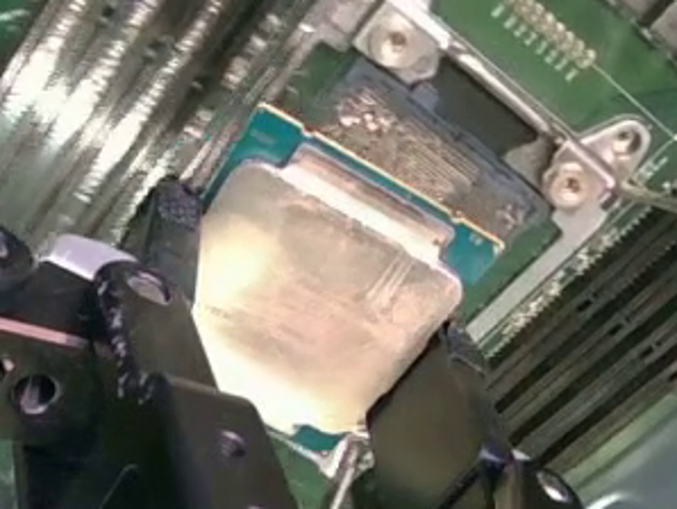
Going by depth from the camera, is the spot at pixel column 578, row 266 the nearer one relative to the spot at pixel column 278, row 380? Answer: No.
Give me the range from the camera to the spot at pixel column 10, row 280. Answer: 9.9 cm.
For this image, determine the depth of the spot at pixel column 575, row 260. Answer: 19.9 cm.
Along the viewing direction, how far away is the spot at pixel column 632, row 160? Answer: 18.8 cm.
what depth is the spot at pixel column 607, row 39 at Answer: 17.7 cm.
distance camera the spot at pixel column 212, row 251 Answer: 13.9 cm.
